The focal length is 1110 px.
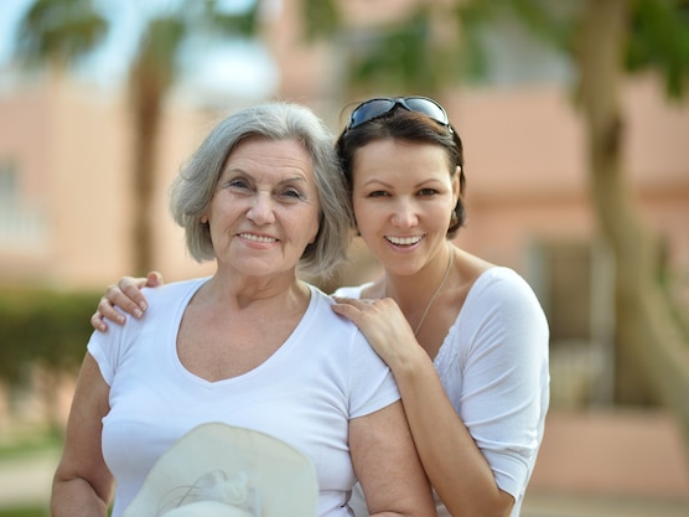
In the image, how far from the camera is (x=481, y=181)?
1594 cm

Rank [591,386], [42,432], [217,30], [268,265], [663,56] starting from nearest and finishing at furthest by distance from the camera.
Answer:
[268,265], [663,56], [217,30], [591,386], [42,432]

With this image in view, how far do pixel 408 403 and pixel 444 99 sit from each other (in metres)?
11.0

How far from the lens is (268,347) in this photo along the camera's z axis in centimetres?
264

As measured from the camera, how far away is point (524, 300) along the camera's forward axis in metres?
2.70

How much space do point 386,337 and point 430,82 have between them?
10.1m

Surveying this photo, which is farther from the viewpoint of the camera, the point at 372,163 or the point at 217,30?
the point at 217,30

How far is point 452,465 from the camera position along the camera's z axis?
8.31 ft

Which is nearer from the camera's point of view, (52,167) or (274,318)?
(274,318)

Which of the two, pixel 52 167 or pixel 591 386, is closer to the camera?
pixel 591 386

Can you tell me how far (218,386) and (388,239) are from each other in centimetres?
58

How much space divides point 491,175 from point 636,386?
3.57m

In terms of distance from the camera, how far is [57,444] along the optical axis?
56.7 feet

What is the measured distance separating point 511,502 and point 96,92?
22.6 metres

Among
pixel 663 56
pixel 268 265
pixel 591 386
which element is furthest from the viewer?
pixel 591 386

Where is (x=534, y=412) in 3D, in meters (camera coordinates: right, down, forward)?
(0.46, 0.37, 2.69)

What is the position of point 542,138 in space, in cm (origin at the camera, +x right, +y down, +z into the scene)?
(279, -170, 1571)

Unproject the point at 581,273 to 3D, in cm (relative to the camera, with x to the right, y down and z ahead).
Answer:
(338, 21, 1586)

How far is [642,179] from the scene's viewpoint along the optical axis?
14968 millimetres

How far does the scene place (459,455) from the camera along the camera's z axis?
2.54 m

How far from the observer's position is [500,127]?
16.0m

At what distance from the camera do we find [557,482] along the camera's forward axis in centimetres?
1272

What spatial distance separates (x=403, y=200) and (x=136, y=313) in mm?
729
